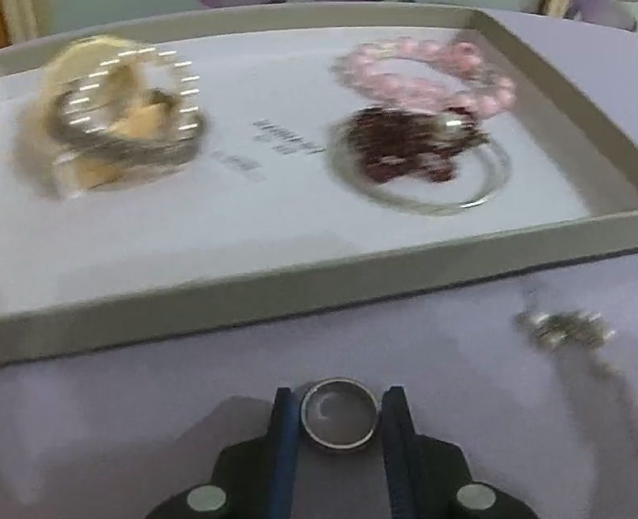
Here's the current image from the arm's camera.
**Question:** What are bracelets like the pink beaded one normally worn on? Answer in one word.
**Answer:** Wrist

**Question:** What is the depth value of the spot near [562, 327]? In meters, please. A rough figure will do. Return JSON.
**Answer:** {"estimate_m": 0.15}

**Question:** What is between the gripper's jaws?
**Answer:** A silver-coloured ring

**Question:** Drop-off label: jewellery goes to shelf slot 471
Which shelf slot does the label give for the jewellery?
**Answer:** The label says the jewellery goes to shelf slot 471.

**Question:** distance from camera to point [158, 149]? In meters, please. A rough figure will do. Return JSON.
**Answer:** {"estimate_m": 0.17}

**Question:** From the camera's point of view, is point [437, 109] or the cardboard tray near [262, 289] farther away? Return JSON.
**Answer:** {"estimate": "point [437, 109]"}

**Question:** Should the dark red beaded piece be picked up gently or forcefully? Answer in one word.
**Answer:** Gently

